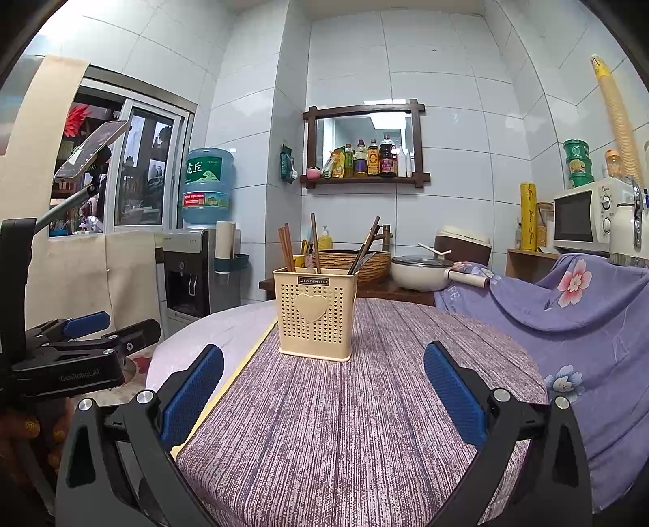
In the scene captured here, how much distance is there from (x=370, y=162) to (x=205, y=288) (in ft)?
3.54

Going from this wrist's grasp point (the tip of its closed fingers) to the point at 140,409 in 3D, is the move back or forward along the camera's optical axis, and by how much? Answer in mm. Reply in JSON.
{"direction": "back", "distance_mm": 73}

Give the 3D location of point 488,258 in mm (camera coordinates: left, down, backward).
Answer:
(-797, -70, -1026)

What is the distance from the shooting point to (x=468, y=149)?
1152 millimetres

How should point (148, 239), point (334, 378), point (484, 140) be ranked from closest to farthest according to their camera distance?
point (334, 378), point (148, 239), point (484, 140)

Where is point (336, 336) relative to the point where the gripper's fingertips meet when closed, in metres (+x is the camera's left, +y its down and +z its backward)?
(-0.019, 0.071, -0.284)

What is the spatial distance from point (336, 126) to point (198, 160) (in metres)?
0.89

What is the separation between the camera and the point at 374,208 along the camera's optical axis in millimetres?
1395

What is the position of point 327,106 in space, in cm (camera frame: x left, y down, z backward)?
(-2.1, -110.3, -138.8)

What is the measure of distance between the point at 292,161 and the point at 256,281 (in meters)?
0.68

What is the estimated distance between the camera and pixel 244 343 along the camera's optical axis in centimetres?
47.7

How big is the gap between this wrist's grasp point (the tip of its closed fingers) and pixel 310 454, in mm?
166

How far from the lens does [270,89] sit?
3.554 ft

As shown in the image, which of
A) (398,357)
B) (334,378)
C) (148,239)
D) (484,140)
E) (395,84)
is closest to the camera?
(334,378)

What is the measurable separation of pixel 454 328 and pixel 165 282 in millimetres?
1285

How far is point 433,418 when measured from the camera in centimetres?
24.7

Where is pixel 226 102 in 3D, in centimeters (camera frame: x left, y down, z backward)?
(60.9, -105.6, -119.1)

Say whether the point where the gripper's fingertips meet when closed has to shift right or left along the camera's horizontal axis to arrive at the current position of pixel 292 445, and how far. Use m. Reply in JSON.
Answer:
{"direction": "left", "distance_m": 0.035}

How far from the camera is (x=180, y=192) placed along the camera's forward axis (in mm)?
1179

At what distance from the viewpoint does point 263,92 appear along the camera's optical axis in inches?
43.33

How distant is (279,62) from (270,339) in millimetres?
1486

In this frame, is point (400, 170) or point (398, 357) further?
point (400, 170)

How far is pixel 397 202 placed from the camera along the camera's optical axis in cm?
134.5

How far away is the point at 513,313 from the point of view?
0.65 metres

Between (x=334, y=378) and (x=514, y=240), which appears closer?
(x=334, y=378)

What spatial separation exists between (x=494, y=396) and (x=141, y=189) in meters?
1.45

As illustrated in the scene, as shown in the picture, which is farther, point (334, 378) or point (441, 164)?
point (441, 164)
